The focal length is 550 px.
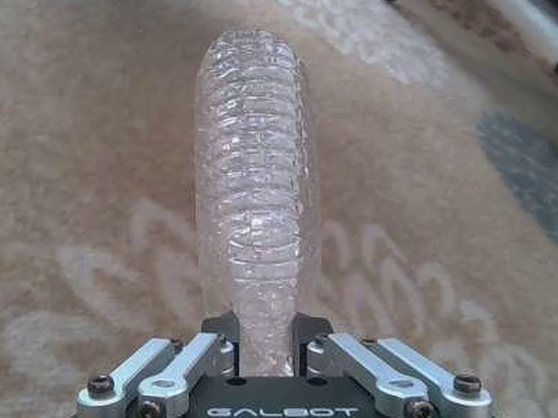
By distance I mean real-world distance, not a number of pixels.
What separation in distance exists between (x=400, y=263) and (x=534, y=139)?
0.567 meters

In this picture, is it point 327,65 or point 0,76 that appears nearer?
point 0,76

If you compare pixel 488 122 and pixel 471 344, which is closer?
pixel 471 344

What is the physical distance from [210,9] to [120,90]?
208 millimetres

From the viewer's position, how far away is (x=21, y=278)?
232mm

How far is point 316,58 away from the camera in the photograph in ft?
1.969

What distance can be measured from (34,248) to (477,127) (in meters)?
0.641

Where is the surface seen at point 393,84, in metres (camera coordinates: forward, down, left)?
(0.677, -0.152, -0.139)

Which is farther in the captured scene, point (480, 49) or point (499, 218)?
point (480, 49)

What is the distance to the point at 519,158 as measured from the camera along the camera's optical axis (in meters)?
0.758

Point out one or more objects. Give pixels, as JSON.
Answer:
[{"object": "clear ribbed bottle", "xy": [255, 193]}]

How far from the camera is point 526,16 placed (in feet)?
6.044

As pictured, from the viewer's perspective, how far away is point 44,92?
0.318 meters

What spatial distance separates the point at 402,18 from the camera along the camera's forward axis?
928mm

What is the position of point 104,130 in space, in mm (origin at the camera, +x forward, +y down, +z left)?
(327, -48, 107)

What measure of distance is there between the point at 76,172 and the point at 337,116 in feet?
0.977

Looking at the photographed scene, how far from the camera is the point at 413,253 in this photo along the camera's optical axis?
436 millimetres

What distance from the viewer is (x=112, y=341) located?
23.8cm
